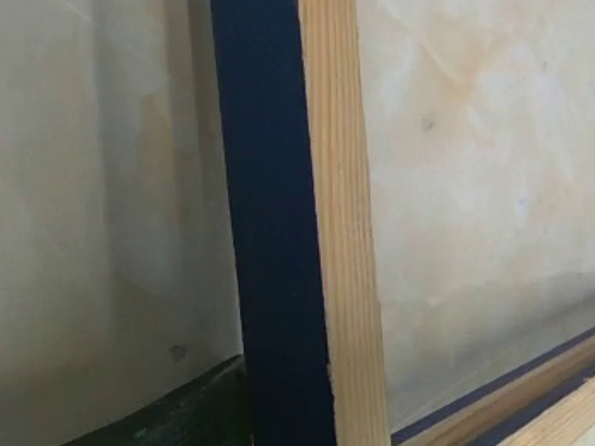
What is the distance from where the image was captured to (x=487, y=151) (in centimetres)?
23.7

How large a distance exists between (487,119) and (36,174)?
5.96 inches

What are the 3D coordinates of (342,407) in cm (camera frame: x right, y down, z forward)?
(0.8, 3.2, 13.0)

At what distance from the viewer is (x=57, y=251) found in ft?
0.422

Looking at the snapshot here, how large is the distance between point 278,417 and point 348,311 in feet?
0.077

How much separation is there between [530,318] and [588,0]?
0.142 metres

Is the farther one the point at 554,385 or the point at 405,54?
the point at 554,385

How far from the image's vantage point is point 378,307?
13.9 cm

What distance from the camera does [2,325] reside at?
0.400ft

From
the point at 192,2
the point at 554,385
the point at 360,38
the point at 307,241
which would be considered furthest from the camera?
the point at 554,385

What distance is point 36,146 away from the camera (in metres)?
0.126

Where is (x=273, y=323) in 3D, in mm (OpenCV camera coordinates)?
(-4, 18, 134)

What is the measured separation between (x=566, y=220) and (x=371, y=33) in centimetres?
14.3

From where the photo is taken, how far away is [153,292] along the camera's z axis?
0.142 metres

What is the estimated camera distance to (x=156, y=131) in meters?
0.143

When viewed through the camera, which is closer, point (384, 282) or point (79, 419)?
point (79, 419)

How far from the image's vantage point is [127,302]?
13.8 cm

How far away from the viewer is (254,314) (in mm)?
136

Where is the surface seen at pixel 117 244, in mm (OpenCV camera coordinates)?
(-30, 4, 136)

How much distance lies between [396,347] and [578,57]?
170mm

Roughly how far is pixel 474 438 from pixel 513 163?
0.101 m

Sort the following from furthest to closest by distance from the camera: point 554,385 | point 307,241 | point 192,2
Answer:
1. point 554,385
2. point 192,2
3. point 307,241

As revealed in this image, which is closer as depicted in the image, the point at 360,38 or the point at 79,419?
the point at 79,419
